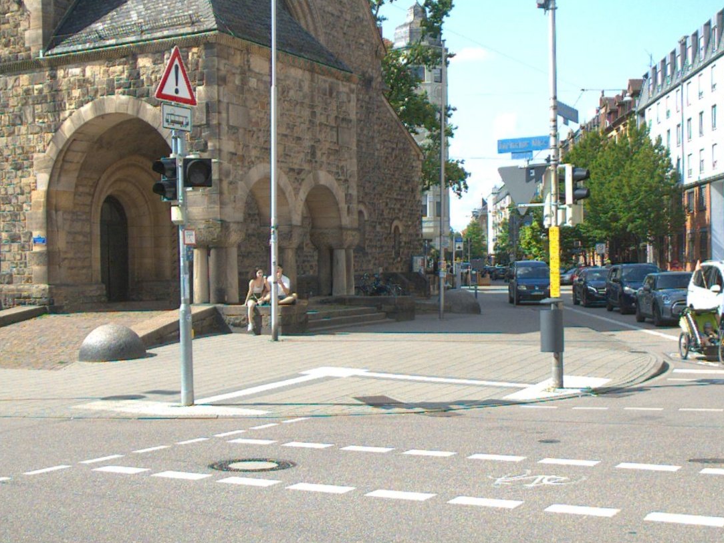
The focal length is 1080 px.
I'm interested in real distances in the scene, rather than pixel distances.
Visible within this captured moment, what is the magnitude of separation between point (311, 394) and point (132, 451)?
16.7ft

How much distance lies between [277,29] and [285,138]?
5081mm

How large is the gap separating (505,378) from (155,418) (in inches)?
245

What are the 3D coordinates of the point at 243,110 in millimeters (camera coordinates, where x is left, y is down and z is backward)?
(2875, -3695, -25958)

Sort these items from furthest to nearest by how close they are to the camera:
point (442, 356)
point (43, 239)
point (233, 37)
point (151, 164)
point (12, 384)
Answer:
point (151, 164), point (43, 239), point (233, 37), point (442, 356), point (12, 384)

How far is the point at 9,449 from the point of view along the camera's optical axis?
34.5ft

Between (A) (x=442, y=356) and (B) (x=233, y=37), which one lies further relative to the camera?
(B) (x=233, y=37)

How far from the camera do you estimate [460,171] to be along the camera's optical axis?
74.6 m

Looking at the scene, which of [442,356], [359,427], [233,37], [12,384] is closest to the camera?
[359,427]

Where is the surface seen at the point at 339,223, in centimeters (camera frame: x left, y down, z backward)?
(63, -130, -3059)

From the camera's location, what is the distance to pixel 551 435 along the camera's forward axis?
11067mm

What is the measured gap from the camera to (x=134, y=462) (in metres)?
9.58

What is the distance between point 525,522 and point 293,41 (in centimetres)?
2315

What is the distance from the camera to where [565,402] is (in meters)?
14.4

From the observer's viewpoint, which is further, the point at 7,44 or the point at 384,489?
the point at 7,44

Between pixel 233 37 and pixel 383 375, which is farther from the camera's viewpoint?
pixel 233 37

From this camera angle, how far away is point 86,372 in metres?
18.1

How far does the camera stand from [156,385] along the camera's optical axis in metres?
16.1

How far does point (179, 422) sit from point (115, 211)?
66.0 ft

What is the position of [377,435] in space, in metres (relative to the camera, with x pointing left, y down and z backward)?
(-0.16, 1.60, -11.06)

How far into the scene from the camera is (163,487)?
8423mm

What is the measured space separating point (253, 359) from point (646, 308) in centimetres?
1603

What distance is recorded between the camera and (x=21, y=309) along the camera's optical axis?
26.8m
